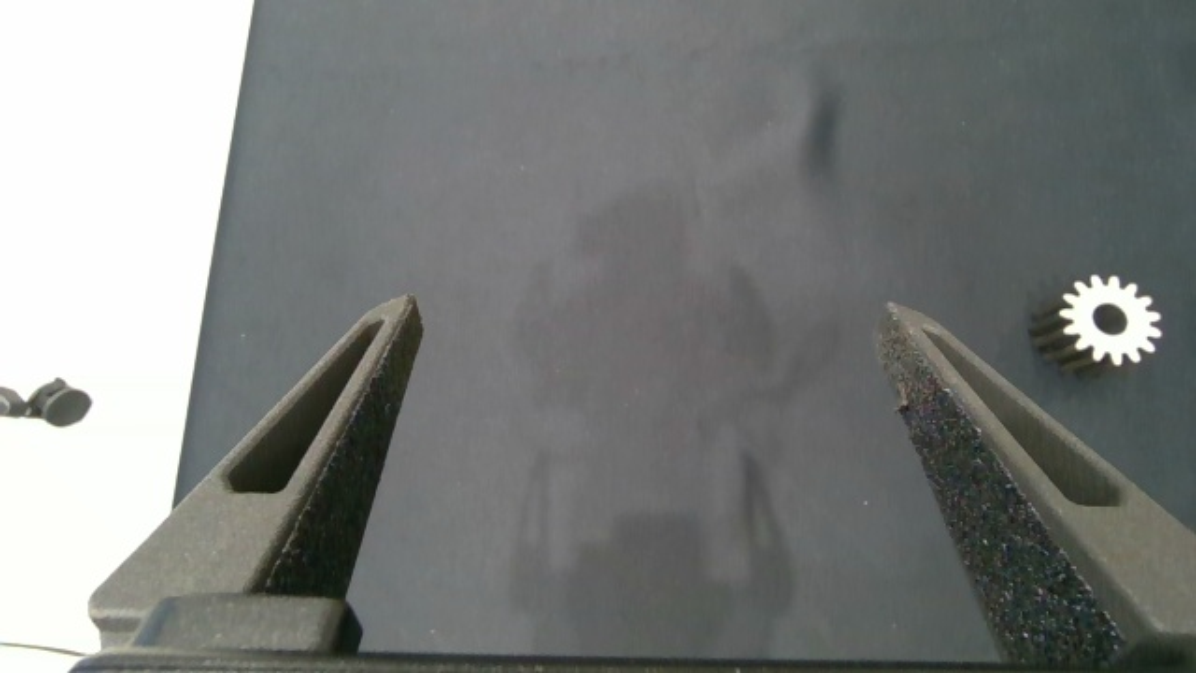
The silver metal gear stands 0.03 meters high.
